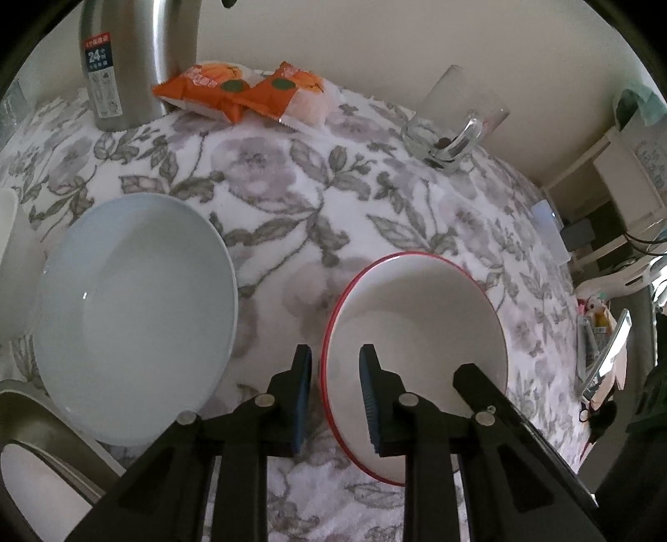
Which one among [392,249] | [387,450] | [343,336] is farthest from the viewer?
[392,249]

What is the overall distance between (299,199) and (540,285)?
0.331 metres

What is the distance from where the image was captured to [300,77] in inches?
7.09

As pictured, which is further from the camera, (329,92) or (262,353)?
(329,92)

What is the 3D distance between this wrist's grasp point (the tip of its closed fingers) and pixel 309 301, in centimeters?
4.3

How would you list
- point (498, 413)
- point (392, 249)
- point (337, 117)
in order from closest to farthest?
point (498, 413), point (392, 249), point (337, 117)

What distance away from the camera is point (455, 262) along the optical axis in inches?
8.48

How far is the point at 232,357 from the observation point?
13.6 centimetres

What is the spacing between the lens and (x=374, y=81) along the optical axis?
0.286 m

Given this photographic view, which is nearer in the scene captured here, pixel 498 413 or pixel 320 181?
pixel 498 413

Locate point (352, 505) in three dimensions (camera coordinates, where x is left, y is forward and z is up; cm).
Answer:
(-1.3, 12.3, -14.5)

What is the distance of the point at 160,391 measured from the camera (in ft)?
0.352

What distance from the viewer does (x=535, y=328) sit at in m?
0.234

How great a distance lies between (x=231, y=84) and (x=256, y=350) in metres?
0.225

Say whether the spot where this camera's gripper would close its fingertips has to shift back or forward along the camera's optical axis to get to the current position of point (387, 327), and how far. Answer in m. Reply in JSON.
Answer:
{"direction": "forward", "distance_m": 0.035}

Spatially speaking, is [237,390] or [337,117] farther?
[337,117]

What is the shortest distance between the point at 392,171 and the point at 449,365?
18.3cm

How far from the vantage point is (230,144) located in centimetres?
18.2

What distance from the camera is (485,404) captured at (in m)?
0.107

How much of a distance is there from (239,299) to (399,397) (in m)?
0.109

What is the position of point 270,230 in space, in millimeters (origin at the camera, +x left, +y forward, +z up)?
(42, 168, 39)

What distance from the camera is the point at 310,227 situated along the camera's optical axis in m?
0.179

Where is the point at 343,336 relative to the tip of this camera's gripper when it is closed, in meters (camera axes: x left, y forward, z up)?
(-0.007, 0.025, 0.004)

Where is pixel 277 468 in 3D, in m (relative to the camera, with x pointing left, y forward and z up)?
(0.032, 0.121, -0.107)

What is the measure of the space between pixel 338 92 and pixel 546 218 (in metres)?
0.384

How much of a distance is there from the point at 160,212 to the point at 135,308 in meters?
0.060

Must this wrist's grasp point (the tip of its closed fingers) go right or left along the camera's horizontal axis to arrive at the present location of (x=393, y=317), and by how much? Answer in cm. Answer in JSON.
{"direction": "right", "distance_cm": 4.1}
